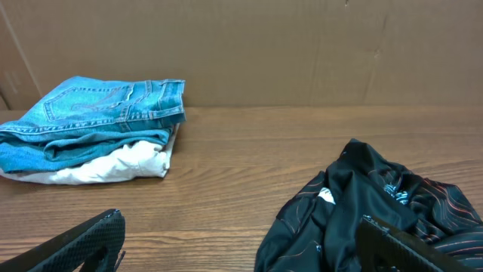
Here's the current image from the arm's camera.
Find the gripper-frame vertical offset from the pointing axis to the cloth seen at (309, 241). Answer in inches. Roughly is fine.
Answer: Move the gripper 6 in down.
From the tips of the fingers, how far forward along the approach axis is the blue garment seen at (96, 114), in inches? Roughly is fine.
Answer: Around 12 in forward.
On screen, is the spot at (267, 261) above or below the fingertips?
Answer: In the picture, the spot at (267, 261) is below the fingertips.
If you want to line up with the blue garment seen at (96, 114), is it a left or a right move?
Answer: My answer: left.
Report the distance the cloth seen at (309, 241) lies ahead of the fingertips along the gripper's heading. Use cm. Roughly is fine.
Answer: It's 12 cm.
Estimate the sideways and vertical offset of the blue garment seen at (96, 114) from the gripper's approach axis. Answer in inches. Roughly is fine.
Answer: Shift 9 in left and 3 in down.
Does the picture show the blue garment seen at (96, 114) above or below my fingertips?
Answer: In the picture, the blue garment seen at (96, 114) is above the fingertips.
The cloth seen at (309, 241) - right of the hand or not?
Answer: Yep.
